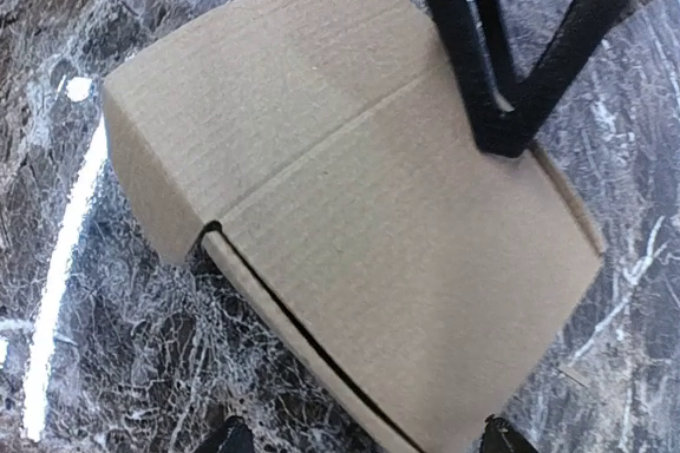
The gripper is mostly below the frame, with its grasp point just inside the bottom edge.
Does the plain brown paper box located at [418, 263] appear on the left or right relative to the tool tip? right
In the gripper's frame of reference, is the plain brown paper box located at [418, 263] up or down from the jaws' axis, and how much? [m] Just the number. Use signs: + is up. 0.030
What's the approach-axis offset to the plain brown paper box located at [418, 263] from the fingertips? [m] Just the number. 0.038
